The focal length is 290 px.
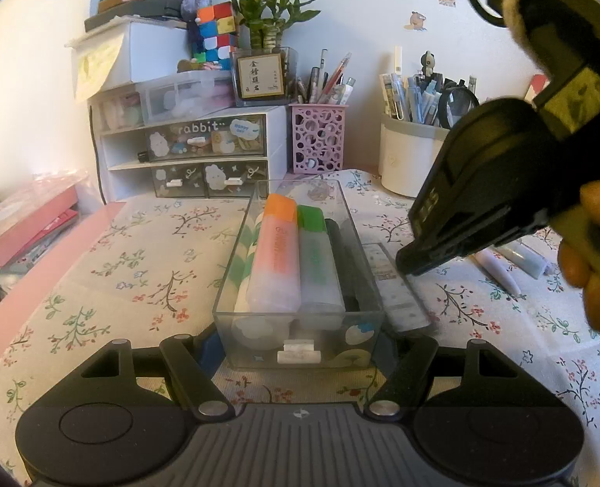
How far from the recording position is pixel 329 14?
318 mm

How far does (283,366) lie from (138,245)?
187 mm

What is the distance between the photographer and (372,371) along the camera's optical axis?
135mm

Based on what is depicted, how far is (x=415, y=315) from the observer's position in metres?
0.17

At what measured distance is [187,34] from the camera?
28.1 centimetres

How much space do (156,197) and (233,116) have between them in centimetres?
14.1

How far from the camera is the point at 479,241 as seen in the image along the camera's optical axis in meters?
0.15

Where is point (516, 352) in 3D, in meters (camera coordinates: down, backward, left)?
(0.065, -0.132, -0.133)

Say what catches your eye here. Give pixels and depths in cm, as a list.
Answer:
- framed card (261, 77): 31.3 cm
- tray (301, 343): 11.8 cm
- little drawer (203, 139): 28.1 cm

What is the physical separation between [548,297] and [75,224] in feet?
2.31

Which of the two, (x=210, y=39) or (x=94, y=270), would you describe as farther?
(x=210, y=39)

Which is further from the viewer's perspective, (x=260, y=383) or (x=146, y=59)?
(x=146, y=59)

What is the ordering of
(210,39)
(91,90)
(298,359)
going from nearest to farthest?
(298,359), (91,90), (210,39)

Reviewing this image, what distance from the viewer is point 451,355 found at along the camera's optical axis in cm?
8.1

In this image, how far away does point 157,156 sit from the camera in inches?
11.68

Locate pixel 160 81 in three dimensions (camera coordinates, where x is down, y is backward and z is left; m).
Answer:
(-0.164, -0.235, 0.140)

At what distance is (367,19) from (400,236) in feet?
1.06

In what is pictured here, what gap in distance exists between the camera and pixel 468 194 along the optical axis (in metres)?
0.07
